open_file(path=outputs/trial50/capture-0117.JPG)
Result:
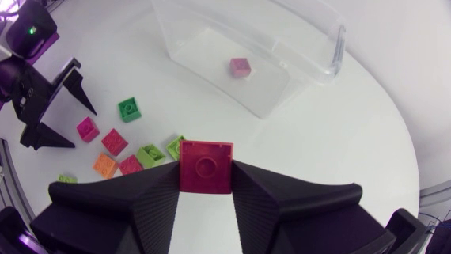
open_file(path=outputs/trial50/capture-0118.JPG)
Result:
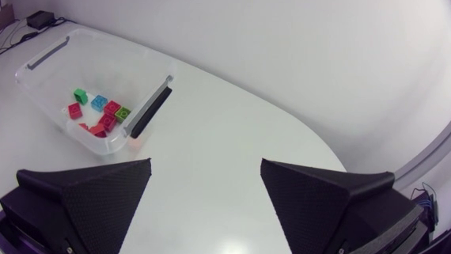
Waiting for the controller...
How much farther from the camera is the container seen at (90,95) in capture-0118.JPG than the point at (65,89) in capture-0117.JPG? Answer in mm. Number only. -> 96
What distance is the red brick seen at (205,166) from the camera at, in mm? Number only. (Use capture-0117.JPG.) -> 100
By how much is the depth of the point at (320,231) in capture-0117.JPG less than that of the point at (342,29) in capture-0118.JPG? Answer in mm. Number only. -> 320
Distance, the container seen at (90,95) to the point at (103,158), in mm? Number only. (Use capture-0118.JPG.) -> 192
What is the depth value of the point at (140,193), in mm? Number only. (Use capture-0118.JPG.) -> 85
